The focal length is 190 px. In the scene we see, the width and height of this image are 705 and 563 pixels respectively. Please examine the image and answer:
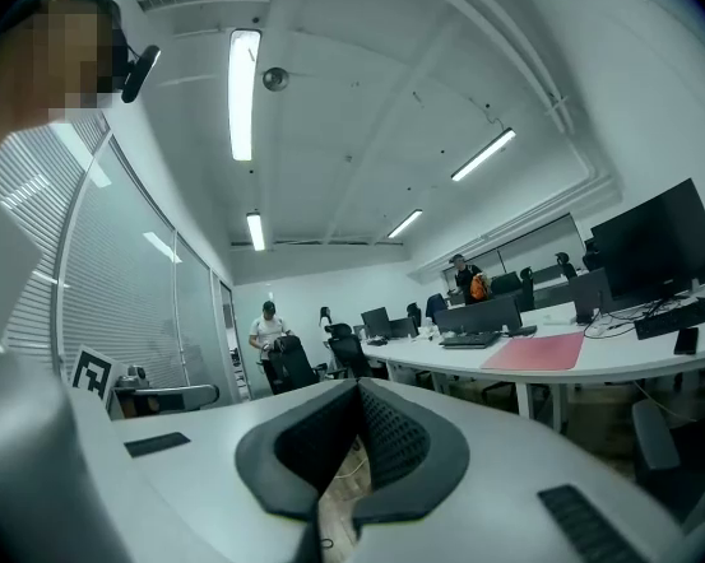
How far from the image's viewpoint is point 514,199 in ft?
9.69

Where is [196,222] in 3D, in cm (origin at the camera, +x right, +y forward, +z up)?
(-210.6, 216.9, 80.1)

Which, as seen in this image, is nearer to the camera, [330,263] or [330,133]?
[330,133]

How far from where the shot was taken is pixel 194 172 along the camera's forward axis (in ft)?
6.58

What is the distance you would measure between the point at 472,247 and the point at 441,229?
3.461 ft

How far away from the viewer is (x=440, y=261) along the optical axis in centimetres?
485.1

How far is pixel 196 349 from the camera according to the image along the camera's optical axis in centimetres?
168.0

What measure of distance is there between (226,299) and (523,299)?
4782 millimetres

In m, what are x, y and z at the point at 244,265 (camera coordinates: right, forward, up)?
(-2.600, 4.315, 0.384)

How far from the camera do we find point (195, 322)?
1.80 m

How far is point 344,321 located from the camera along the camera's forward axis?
478.5 cm

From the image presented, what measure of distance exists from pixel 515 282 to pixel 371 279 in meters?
4.04

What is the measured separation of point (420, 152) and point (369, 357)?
326.0 cm

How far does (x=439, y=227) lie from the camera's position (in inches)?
192.50

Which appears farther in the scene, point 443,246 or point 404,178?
point 443,246

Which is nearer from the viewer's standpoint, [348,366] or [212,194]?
[348,366]

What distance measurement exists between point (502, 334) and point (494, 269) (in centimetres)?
375.6

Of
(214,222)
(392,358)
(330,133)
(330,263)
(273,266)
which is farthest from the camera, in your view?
(330,263)

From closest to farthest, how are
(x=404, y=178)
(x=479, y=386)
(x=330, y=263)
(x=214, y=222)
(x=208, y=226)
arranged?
(x=479, y=386)
(x=208, y=226)
(x=214, y=222)
(x=404, y=178)
(x=330, y=263)

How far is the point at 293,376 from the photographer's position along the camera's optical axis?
1.66 meters

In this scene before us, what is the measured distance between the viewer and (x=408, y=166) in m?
3.12

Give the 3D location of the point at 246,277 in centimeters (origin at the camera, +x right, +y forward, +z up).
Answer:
(-249.2, 425.7, 10.7)

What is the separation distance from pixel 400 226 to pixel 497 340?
3.48 meters
